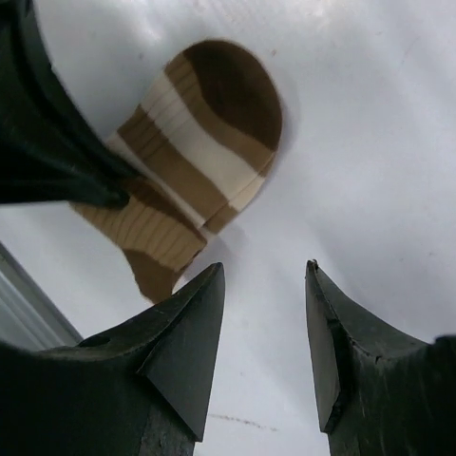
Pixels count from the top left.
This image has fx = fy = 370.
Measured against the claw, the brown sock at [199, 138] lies left.
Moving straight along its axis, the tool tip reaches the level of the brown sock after 0.098 m.
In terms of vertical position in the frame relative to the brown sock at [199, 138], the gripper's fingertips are further down.
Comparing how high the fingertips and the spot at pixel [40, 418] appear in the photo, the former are higher.
